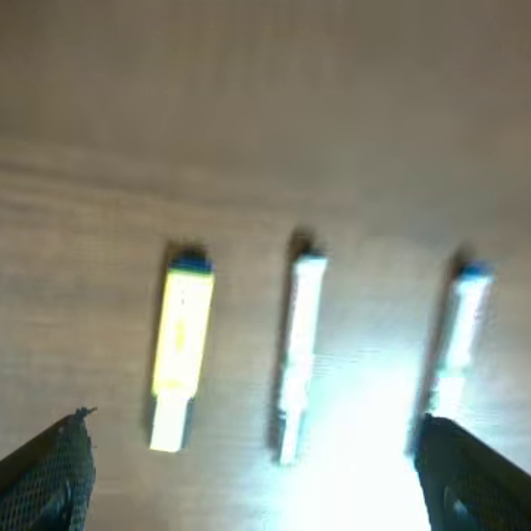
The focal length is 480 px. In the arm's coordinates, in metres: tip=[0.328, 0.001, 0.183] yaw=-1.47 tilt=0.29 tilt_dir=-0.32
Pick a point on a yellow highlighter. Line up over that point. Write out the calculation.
Yellow highlighter: at (189, 285)
Spot straight below the gripper: (219, 271)
Gap right in the picture ~ -0.018 m
Gap up in the picture ~ -0.005 m
Picture right, in the arm's axes = (cos(yaw), sin(yaw)) = (cos(-1.47), sin(-1.47)) = (0.101, -0.995)
Picture up, in the arm's axes = (-sin(yaw), cos(yaw)) = (0.995, 0.101)
Move = gap right * picture right + gap up * picture up = -0.018 * (0.101, -0.995) + (-0.005) * (0.995, 0.101) = (-0.007, 0.017) m
Target = tip + move = (0.328, 0.001) + (-0.007, 0.017) = (0.321, 0.018) m
Distance to move = sqrt((-0.007)**2 + 0.017**2) = 0.018 m
Already lined up (within 0.02 m)? 0.018 < 0.02, so yes
